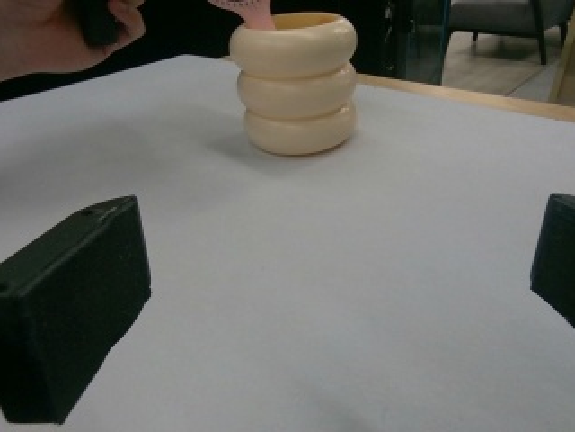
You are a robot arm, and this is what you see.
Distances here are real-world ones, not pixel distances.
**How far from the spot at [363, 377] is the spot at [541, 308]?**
Approximately 92mm

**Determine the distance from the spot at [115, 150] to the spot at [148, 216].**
Approximately 139mm

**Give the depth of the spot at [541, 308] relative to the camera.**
Approximately 176mm

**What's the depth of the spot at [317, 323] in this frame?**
Approximately 187mm

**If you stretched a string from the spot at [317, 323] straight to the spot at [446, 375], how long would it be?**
Approximately 61mm

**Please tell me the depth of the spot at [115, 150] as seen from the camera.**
Approximately 385mm

